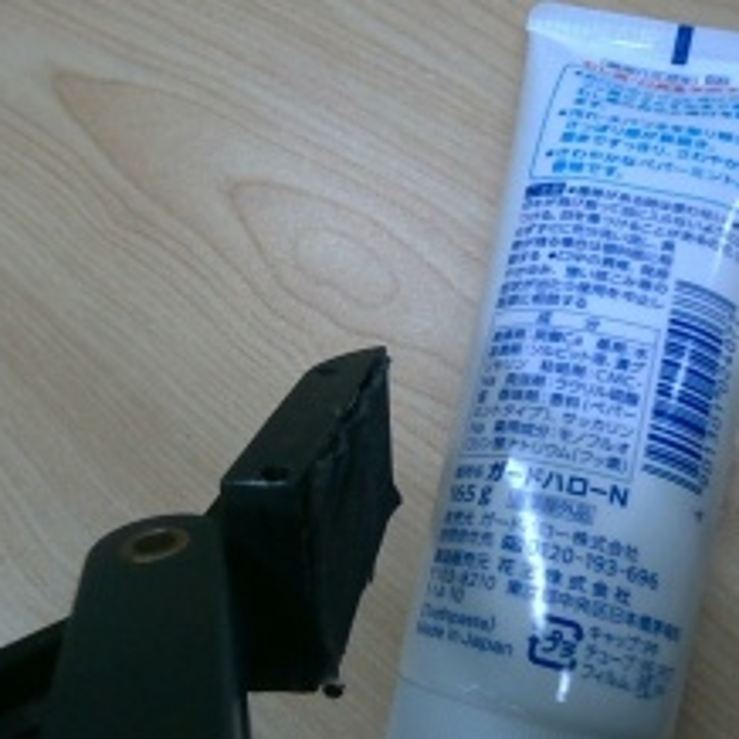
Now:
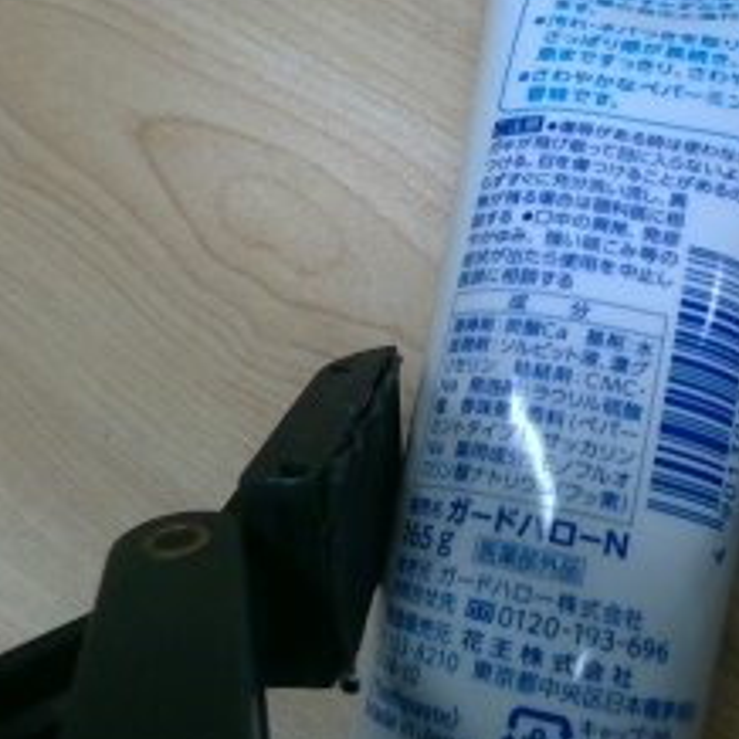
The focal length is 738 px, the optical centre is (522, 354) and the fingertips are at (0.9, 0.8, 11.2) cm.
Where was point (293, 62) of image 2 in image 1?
[360, 141]
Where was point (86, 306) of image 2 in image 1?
[178, 329]
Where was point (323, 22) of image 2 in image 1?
[385, 110]
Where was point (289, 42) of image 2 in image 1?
[358, 125]
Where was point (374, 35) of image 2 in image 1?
[426, 122]
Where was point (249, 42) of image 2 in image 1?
[324, 124]
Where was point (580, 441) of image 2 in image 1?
[591, 419]
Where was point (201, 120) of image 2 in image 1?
[283, 184]
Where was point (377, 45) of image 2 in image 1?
[429, 130]
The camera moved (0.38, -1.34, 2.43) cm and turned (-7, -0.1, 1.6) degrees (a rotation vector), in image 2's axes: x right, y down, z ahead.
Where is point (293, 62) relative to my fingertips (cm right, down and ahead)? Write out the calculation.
Match in image 1: (360, 141)
Lens distortion: small
Corrected for the turn = (360, 141) rotated by (7, 0.1, -1.6) degrees = (347, 44)
Disparity in x = 347 - 293 = 54 px
Pixels from centre = 347 - 522 = -175 px
Depth = (focal length * move right - pixels from centre * move ahead) / disparity = (738 * 0.38 - (-175) * 2.43) / 54 = (280.44 - (-425.25)) / 54 = 705.69 / 54 = 13.1 cm
Right of the camera = (x - centre x) * depth / focal length = (293 - 522) * 13.1 / 738 = -4.1 cm
Down from the camera = (y - centre y) * depth / focal length = (62 - 354) * 13.1 / 738 = -5.2 cm
Offset = (right, down, depth) - fingertips = (-4.1, -5.2, 13.1) - (0.9, 0.8, 11.2) = (-5.0, -6.0, 1.9) cm
Would the fingertips close on that exact spot? no
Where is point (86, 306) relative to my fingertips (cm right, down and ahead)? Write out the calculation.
Match in image 1: (178, 329)
Lens distortion: small
Corrected for the turn = (178, 329) rotated by (7, 0.1, -1.6) degrees = (174, 248)
Disparity in x = 174 - 86 = 88 px
Pixels from centre = 174 - 522 = -348 px
Depth = (focal length * move right - pixels from centre * move ahead) / disparity = (738 * 0.38 - (-348) * 2.43) / 88 = (280.44 - (-845.64)) / 88 = 1126.08 / 88 = 12.8 cm
Right of the camera = (x - centre x) * depth / focal length = (86 - 522) * 12.8 / 738 = -7.6 cm
Down from the camera = (y - centre y) * depth / focal length = (306 - 354) * 12.8 / 738 = -0.8 cm
Offset = (right, down, depth) - fingertips = (-7.6, -0.8, 12.8) - (0.9, 0.8, 11.2) = (-8.5, -1.6, 1.6) cm
Would the fingertips close on that exact spot? no
